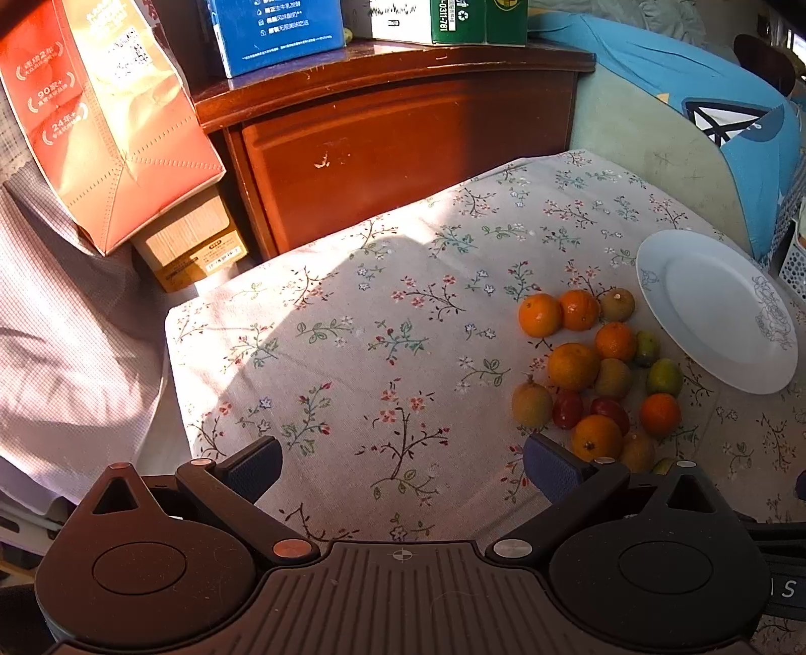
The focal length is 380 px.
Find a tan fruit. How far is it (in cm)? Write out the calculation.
Pixel: (533, 403)
Edge pixels: (515, 421), (546, 390)
Span in pixels = sqrt((546 - 515)^2 + (421 - 390)^2) = 44 px
Real span ≈ 2.7 cm
Depth = focal length * real span / span in pixels = 380 * 2.7 / 44 = 23.3 cm
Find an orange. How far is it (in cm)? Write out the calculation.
Pixel: (538, 312)
Edge pixels: (540, 293), (540, 338)
Span in pixels = 338 - 293 = 45 px
Real span ≈ 3.2 cm
Depth = focal length * real span / span in pixels = 380 * 3.2 / 45 = 27.0 cm
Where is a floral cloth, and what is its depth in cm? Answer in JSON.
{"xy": [376, 346], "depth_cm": 27.2}
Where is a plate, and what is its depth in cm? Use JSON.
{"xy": [712, 301], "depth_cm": 27.0}
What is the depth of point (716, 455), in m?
0.191
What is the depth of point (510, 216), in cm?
36.8
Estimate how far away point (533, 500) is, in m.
0.193
